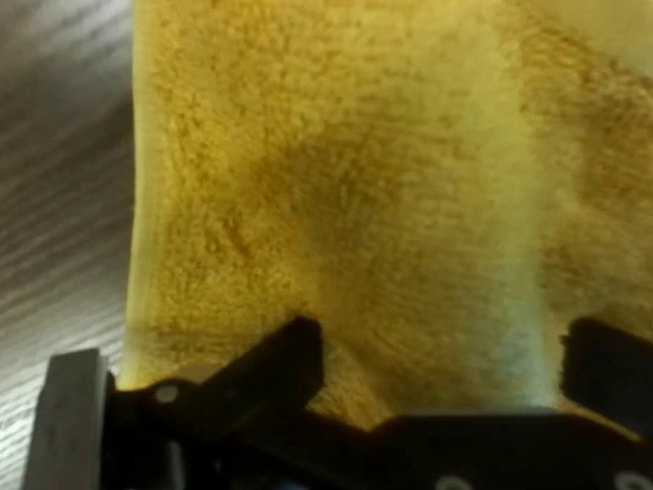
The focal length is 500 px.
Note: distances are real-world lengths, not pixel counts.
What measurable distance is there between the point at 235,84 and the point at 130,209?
0.142 feet

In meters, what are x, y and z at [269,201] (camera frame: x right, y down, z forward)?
(-0.015, -0.011, 0.129)

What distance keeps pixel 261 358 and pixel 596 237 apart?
88 millimetres

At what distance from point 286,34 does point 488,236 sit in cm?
6.8

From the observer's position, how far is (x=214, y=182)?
0.127 meters

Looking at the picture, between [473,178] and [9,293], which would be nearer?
[473,178]

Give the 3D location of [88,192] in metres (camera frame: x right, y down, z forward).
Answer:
(-0.061, -0.014, 0.131)

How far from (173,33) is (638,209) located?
0.388 ft

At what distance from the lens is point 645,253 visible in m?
0.123

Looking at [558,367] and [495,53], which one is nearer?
[495,53]

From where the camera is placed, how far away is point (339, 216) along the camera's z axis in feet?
0.418

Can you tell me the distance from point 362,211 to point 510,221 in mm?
37

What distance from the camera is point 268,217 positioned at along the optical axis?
13.0 centimetres

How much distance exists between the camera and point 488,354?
134 millimetres

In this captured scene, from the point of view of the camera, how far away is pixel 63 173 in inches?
5.08

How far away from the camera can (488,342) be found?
133mm

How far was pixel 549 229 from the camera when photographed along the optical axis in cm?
12.6

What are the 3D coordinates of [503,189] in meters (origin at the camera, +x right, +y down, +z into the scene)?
(0.044, -0.014, 0.122)

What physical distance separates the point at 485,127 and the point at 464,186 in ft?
0.047

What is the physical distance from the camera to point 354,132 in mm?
119
